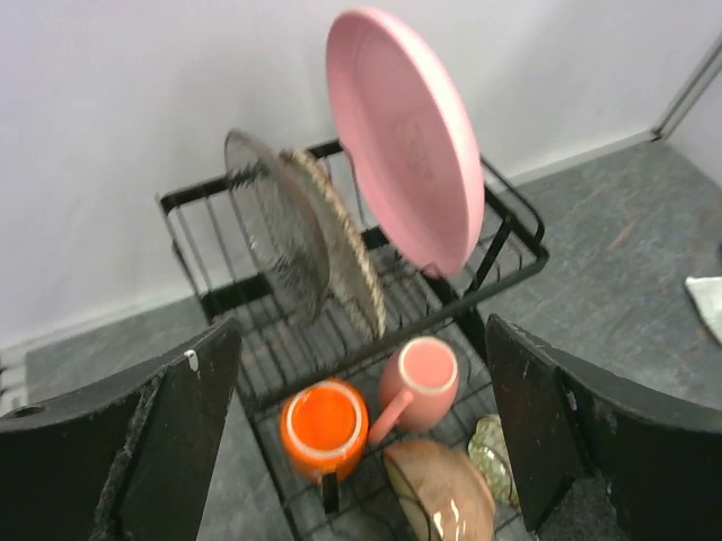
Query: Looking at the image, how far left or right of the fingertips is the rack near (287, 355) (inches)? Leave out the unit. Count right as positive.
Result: -3.9
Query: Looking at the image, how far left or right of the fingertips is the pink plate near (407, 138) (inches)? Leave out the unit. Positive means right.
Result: 1.3
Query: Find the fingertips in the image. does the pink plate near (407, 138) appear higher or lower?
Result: higher
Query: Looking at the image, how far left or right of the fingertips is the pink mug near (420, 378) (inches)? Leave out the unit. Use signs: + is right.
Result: 2.1
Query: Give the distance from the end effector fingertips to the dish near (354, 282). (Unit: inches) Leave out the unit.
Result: 6.4
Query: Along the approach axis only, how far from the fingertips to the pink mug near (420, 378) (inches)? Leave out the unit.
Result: 4.3
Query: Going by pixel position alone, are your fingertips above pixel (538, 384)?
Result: yes
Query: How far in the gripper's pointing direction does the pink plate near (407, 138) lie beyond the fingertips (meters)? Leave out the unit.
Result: 0.215
